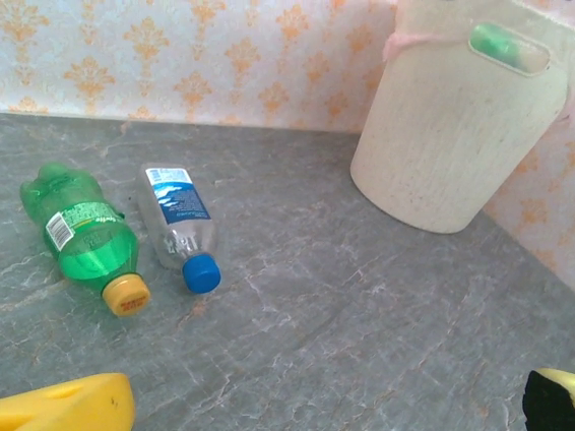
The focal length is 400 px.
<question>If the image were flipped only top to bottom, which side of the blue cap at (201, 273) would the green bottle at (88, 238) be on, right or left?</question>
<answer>left</answer>
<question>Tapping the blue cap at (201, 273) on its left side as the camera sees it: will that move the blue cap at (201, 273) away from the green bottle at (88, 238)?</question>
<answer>yes</answer>
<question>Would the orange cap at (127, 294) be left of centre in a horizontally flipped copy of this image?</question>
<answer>no</answer>
